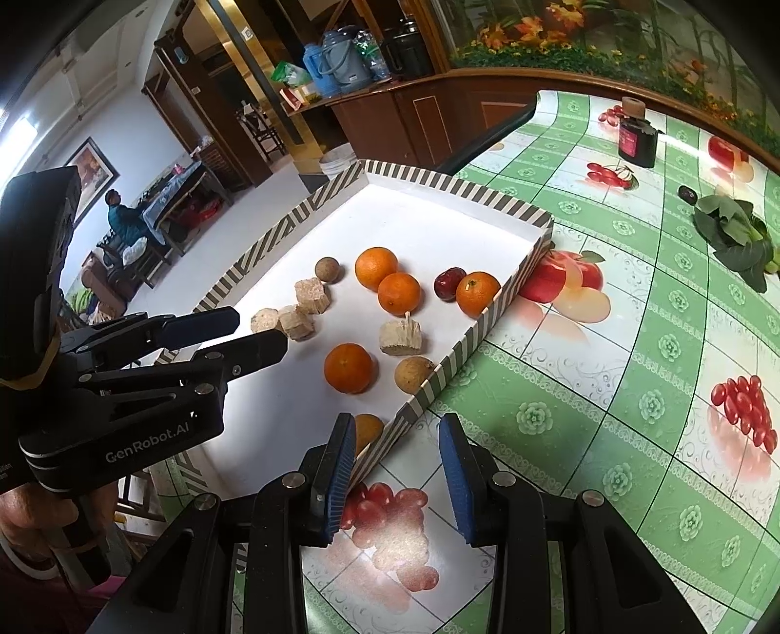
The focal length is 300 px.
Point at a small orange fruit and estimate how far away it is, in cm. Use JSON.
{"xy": [477, 289], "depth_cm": 18.2}
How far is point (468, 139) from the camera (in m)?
1.139
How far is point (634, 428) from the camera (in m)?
0.133
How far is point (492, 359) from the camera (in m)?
0.189
